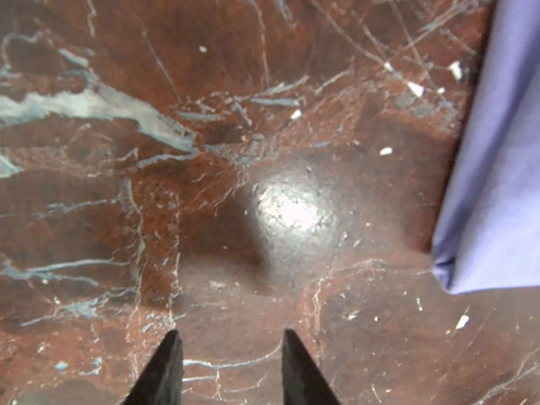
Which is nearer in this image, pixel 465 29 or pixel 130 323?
pixel 465 29

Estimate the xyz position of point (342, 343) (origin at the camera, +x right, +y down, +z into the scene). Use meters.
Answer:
(0.029, 0.055, 0.136)

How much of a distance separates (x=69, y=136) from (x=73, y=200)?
1.7 centimetres

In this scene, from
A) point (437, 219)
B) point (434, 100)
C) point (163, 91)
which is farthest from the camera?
point (437, 219)

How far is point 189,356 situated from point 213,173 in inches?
2.97

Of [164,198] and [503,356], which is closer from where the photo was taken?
[164,198]

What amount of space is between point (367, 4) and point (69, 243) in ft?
0.325

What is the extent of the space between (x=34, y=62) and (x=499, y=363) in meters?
0.229

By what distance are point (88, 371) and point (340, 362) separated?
105 mm

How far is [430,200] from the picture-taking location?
0.106 metres

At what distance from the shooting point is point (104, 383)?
4.53 inches

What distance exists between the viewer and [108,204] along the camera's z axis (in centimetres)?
7.8

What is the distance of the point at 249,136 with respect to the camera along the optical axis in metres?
0.079

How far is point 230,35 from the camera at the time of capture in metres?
0.065

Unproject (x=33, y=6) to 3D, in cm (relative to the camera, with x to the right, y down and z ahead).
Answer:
(-4.9, -3.8, 5.3)

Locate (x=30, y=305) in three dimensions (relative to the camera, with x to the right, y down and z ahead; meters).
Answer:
(-0.077, 0.031, 0.089)

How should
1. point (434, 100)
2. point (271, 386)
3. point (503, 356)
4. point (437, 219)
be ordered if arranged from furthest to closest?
point (503, 356), point (271, 386), point (437, 219), point (434, 100)

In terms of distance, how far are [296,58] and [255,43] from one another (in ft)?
0.036

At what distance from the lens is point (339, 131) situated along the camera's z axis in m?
0.085

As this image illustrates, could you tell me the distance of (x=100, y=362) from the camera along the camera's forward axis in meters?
0.109

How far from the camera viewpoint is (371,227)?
10.6 cm

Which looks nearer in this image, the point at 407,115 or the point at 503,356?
the point at 407,115

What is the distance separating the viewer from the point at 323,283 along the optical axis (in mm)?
115
